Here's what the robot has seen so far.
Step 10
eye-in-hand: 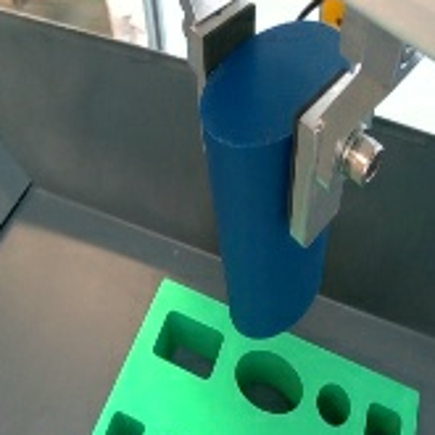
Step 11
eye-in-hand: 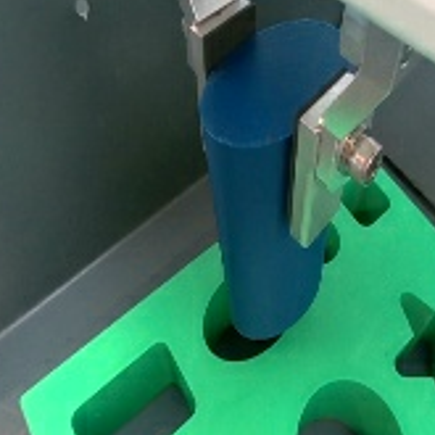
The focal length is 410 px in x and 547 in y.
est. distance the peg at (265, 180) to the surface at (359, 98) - 3.4 cm
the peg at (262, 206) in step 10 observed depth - 13.8 cm
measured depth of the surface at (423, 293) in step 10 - 37.2 cm
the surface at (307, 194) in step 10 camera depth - 12.5 cm
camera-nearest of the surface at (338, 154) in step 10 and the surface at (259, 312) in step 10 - the surface at (338, 154) in step 10
